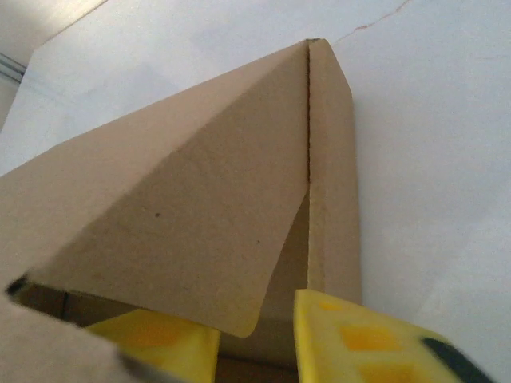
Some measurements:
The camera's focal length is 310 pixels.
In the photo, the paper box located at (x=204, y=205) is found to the left of the gripper.
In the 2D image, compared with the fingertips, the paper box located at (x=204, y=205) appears higher.
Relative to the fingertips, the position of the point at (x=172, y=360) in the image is lower.
